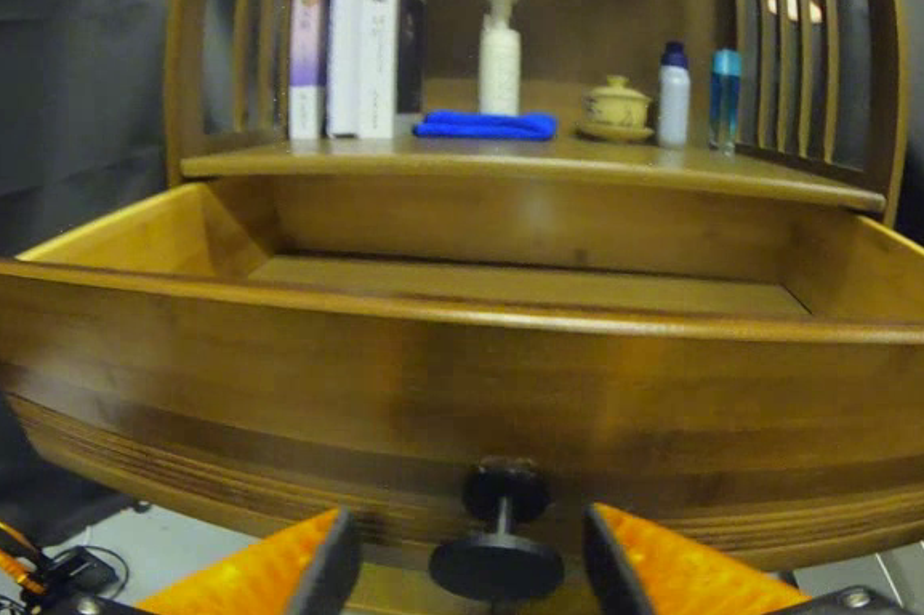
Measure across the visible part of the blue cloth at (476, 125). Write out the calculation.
Physical size ≈ 14.1 cm
Edges: (415, 125), (556, 127)
Size in pixels = √((556 - 415)² + (127 - 125)²) = 141 px
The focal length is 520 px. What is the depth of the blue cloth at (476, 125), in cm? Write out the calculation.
Depth = focal length · physical size / size in pixels = 520 · 14.1 / 141 = 52.0 cm
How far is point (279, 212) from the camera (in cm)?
44.9
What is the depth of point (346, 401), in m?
0.15
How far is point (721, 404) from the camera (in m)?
0.13
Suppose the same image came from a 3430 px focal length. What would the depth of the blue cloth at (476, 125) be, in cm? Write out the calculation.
Depth = focal length · physical size / size in pixels = 3430 · 14.1 / 141 = 343.0 cm
